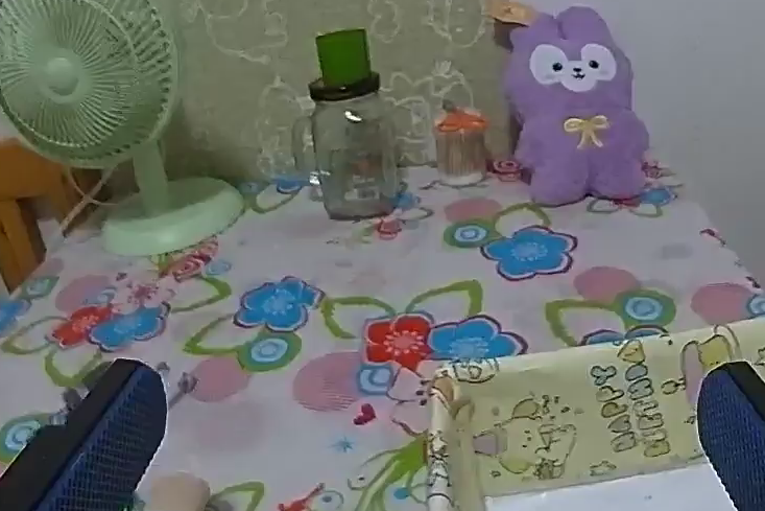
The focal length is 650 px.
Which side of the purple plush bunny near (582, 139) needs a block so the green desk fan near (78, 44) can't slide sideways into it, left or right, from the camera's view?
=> left
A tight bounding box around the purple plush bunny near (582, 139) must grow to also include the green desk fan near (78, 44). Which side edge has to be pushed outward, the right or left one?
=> left
